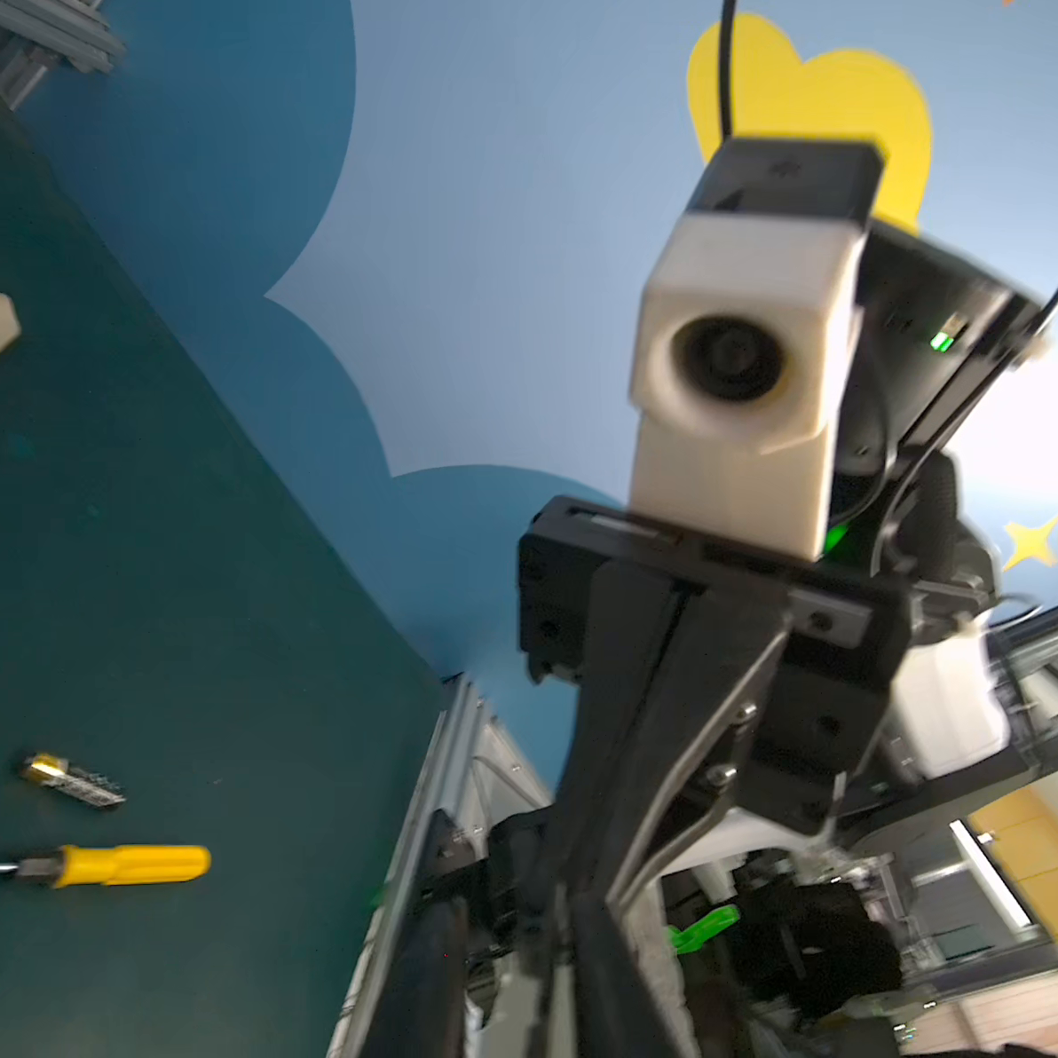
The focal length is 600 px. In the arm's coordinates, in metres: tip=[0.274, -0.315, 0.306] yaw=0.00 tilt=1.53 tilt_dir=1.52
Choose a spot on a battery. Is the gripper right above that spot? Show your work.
Battery: pixel (74, 780)
Going straight down, the gripper lands: left of the picture
Gap right in the picture ≈ -0.002 m
Gap up in the picture ≈ 0.159 m
Picture right, in the arm's axes = (cos(yaw), sin(yaw)) = (cos(0.00), sin(0.00)) = (1.000, 0.000)
Picture up, in the arm's axes = (-sin(yaw), cos(yaw)) = (0.000, 1.000)
Move = gap right * picture right + gap up * picture up = -0.002 * (1.000, 0.000) + 0.159 * (0.000, 1.000) = (-0.002, 0.159) m
New position = tip + move = (0.274, -0.315) + (-0.002, 0.159) = (0.272, -0.156) m
Distance to move = sqrt((-0.002)^2 + 0.159^2) = 0.159 m
Lined up (within 0.02 m)? 0.159 >= 0.02, so no
